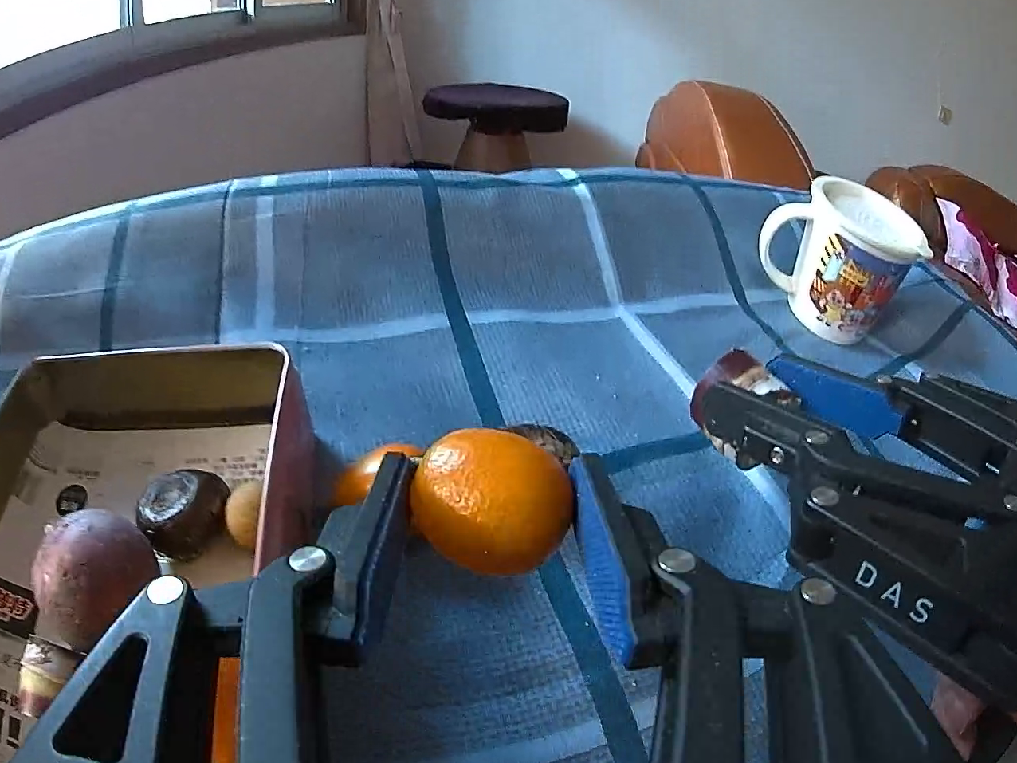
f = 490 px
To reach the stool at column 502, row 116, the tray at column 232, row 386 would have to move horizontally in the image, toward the right.
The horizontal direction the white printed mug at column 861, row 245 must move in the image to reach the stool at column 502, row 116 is left.
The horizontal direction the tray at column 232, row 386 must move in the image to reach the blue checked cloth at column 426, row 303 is right.
